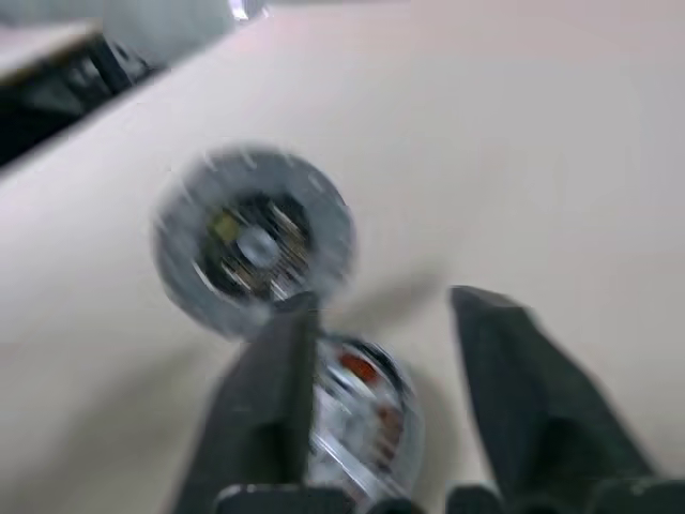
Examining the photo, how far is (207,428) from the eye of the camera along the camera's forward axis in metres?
0.063

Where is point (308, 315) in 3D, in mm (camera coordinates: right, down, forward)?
(-6, 12, 85)

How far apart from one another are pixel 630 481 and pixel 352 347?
0.455 ft

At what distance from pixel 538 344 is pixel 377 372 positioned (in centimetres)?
11.5

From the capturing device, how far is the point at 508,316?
3.12 inches

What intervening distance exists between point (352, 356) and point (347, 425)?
2.9 centimetres

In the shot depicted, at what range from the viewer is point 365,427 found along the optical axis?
0.172m

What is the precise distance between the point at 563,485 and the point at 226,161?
15.2cm

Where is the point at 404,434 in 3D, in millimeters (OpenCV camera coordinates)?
(26, 70, 167)

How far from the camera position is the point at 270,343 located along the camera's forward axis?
76 mm

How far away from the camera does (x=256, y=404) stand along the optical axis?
0.063 m

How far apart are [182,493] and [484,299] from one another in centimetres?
6.5

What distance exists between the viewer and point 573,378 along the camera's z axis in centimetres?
6.7

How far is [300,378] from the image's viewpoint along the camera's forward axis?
0.069 m

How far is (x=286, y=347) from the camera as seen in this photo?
7.3 cm

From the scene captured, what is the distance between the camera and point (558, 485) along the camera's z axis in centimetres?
6.3

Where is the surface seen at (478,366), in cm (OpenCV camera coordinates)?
(2.8, 2.2, 8.3)
